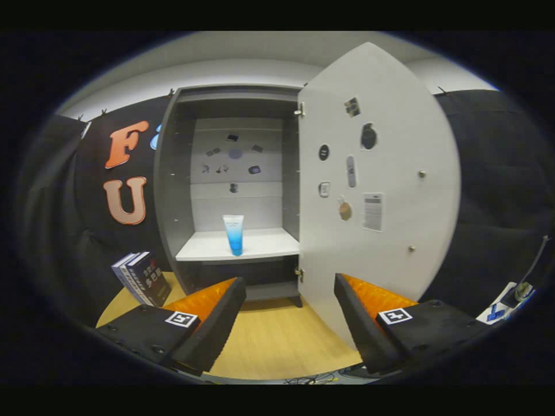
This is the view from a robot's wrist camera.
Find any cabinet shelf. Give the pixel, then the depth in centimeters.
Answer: 262,245, 61 cm
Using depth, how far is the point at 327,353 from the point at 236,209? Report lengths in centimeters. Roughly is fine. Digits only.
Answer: 71
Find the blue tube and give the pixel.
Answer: 233,234
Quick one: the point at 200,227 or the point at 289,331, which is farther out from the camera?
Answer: point at 200,227
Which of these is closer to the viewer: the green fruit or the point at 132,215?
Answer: no green fruit visible
